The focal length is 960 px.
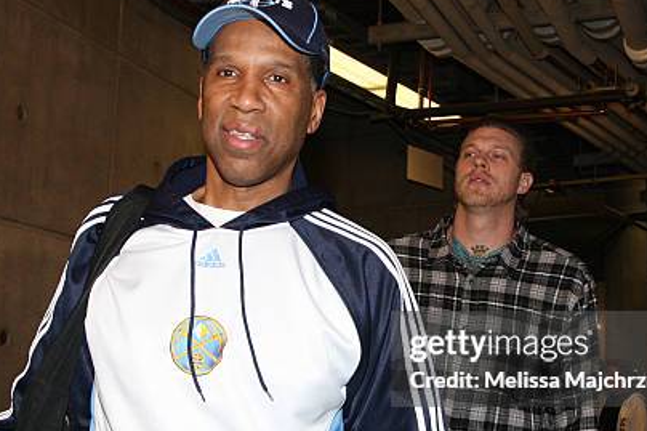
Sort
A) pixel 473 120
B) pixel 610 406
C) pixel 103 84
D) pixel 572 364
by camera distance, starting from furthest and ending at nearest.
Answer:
pixel 610 406 > pixel 473 120 > pixel 103 84 > pixel 572 364

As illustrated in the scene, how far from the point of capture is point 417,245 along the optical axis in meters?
2.69

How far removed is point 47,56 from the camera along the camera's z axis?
4526mm

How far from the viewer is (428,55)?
6299mm

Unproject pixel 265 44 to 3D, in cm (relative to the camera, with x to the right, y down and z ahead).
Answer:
(-9, -26, 148)

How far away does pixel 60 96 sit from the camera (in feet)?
15.1

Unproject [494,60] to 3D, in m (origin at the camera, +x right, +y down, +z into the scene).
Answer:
(0.93, -0.85, 5.34)

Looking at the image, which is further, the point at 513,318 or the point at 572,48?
the point at 572,48

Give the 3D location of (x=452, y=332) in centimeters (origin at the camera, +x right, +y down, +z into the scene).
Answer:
(34, 31, 252)

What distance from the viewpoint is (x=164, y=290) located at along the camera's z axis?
4.43ft

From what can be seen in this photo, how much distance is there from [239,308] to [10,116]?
3.25m

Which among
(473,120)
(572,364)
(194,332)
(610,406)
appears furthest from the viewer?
(610,406)

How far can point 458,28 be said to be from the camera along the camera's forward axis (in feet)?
16.0

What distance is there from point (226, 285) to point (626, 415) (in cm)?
402

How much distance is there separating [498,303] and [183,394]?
1395mm

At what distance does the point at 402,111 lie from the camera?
20.6ft

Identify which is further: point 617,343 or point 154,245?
point 617,343

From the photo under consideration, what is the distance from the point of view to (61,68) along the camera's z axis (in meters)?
4.62

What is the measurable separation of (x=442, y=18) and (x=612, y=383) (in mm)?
3564

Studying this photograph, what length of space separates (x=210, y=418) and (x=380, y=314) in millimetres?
280

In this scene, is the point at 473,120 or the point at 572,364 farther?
the point at 473,120

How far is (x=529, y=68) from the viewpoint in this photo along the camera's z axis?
547 cm

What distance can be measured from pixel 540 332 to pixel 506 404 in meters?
0.21
